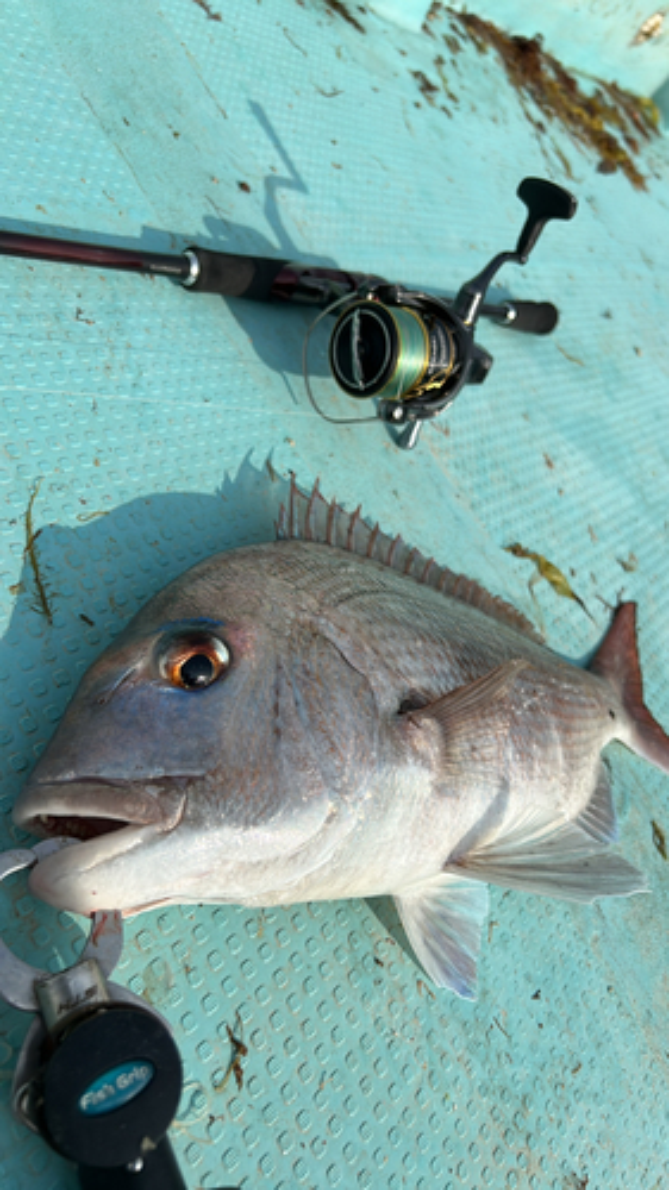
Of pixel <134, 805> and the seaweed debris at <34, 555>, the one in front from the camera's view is pixel <134, 805>.
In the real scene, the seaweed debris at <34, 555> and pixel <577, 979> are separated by 0.387 m, point to point.
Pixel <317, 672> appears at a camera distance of 0.436 m.
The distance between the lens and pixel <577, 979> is 0.556 m.
